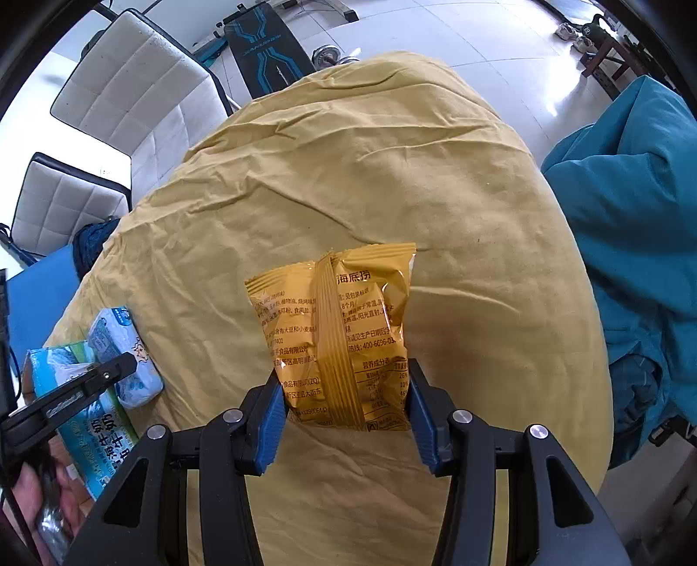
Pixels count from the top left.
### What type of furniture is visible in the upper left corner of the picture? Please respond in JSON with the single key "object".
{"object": "chair"}

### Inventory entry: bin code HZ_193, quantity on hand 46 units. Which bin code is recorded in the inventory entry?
HZ_193

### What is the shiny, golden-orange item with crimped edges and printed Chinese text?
A sealed food packet

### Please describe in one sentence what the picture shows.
A black gripper with blue pads is positioned at a shiny golden-orange packet above a surface covered with a yellowish-tan cloth, with light-coloured quilted chairs and a tiled floor in the background.

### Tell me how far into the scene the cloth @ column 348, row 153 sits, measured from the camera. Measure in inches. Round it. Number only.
6

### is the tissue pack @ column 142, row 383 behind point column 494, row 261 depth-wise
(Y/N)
Y

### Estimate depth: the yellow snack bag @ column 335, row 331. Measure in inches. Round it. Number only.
4

